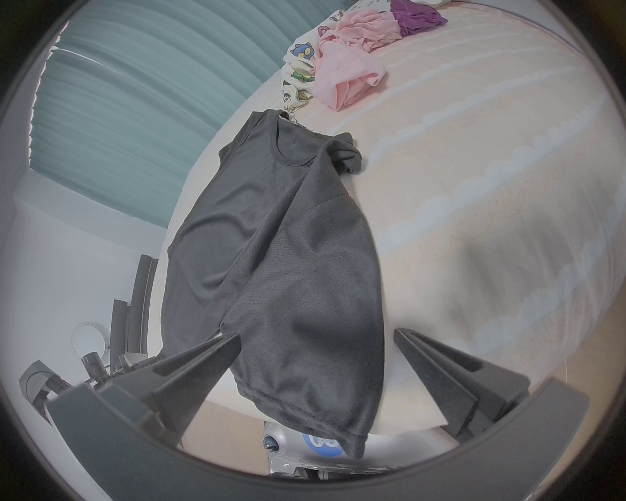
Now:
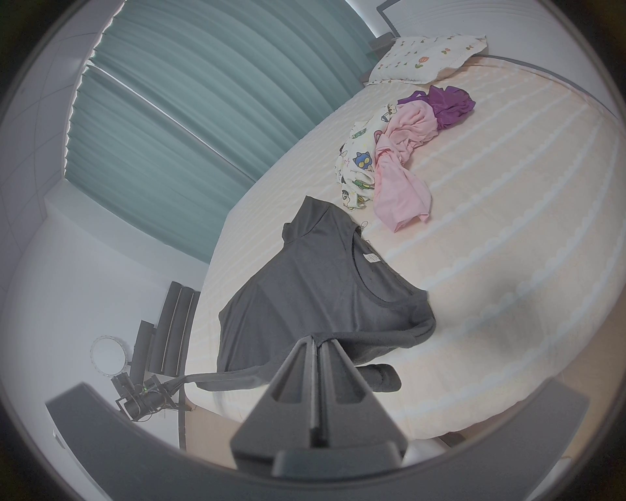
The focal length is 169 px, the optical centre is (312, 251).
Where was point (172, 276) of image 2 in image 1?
[140, 249]
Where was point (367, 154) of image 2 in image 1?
[308, 44]
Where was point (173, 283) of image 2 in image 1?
[142, 256]
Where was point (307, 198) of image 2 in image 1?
[252, 113]
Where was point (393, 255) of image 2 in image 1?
[334, 131]
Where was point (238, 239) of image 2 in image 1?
[191, 189]
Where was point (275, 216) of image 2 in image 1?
hidden
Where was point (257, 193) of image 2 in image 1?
[215, 141]
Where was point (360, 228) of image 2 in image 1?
[297, 119]
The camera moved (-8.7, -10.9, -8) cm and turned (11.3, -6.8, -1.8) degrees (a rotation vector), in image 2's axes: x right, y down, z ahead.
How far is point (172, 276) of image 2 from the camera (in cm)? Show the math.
In image 1: (140, 249)
Lens distortion: too large to triangulate
Estimated depth ≈ 188.2 cm
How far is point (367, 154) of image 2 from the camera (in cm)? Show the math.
In image 1: (308, 44)
Lens distortion: too large to triangulate
Estimated depth ≈ 31.3 cm
